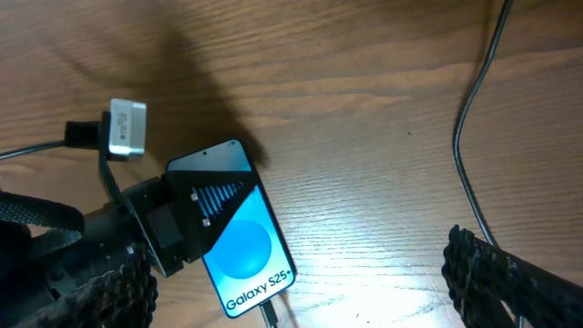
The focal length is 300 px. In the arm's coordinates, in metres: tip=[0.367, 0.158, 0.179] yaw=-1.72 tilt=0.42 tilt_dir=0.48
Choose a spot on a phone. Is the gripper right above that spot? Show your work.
Phone: at (248, 261)
Going straight down, the gripper lands at: (341, 183)
Error right in the image: about -0.075 m
Error up in the image: about -0.066 m
Image right, in the arm's axes = (cos(yaw), sin(yaw)) = (cos(-1.72), sin(-1.72)) = (-0.149, -0.989)
Image up, in the arm's axes = (-sin(yaw), cos(yaw)) = (0.989, -0.149)
Move = error right * image right + error up * image up = -0.075 * (-0.149, -0.989) + (-0.066) * (0.989, -0.149) = (-0.054, 0.084) m
Target = tip + move = (0.367, 0.158) + (-0.054, 0.084) = (0.313, 0.242) m
Distance to move = sqrt((-0.054)^2 + 0.084^2) = 0.100 m
Lined up (within 0.02 m)? 0.100 >= 0.02, so no
